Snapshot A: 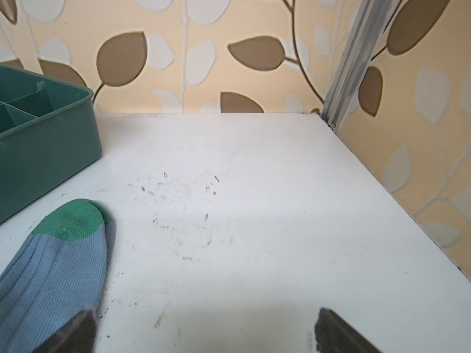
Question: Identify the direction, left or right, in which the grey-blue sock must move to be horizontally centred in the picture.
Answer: Right.

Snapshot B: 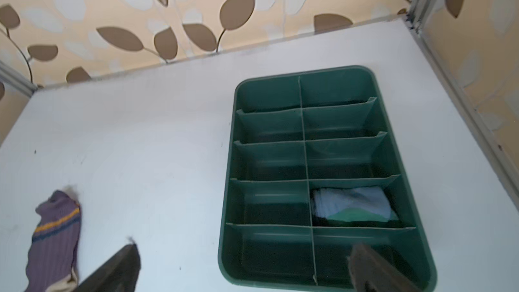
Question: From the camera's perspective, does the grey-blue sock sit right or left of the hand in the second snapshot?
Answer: Right.

